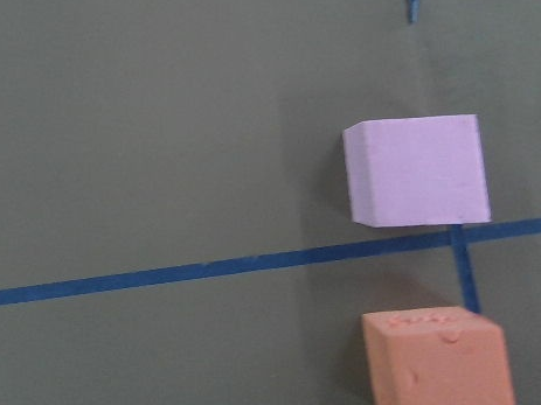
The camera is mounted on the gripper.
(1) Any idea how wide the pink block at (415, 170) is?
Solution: Approximately 2.8 inches.
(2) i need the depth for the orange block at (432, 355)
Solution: Approximately 10.9 inches.
